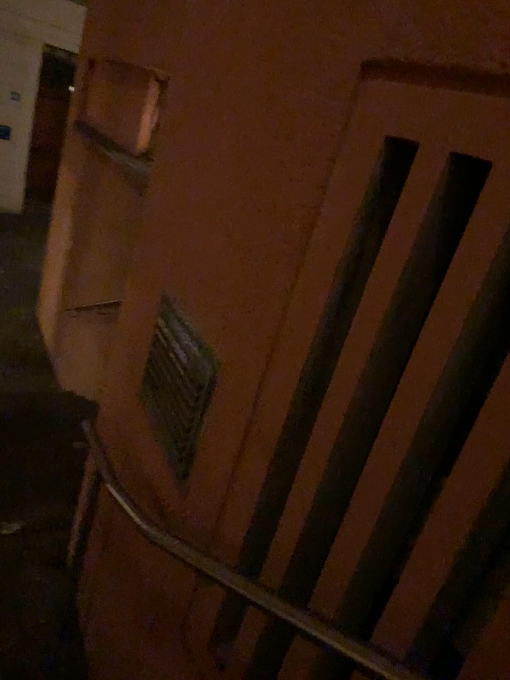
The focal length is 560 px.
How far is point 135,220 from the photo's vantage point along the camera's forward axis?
4.32 m

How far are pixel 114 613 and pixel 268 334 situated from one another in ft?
4.50

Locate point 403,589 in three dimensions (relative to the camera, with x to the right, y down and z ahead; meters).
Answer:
(0.23, 0.39, 0.85)

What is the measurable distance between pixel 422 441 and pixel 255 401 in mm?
404

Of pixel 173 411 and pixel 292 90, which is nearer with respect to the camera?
pixel 292 90

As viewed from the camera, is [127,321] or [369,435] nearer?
[369,435]

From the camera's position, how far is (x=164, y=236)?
1.83 m

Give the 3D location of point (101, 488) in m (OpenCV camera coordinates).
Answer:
(-0.62, 0.63, 2.28)

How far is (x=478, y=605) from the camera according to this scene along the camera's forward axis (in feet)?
3.01

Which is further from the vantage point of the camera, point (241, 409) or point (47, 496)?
point (47, 496)

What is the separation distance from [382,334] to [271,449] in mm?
350

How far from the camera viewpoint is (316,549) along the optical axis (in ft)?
3.57

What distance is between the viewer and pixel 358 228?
0.96m

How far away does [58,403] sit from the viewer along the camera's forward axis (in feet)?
12.4

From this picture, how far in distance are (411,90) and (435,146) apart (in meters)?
0.12

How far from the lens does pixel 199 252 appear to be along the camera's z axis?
5.00 feet

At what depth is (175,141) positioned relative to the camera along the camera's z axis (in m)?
1.85

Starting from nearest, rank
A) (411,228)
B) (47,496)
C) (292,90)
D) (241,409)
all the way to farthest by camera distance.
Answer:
(411,228)
(292,90)
(241,409)
(47,496)

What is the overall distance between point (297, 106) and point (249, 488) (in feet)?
2.55

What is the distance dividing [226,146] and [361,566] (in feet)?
3.36

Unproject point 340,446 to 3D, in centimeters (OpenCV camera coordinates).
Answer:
(15, 20, 100)

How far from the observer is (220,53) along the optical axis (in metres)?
1.52

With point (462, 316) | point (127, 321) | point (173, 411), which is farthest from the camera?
point (127, 321)
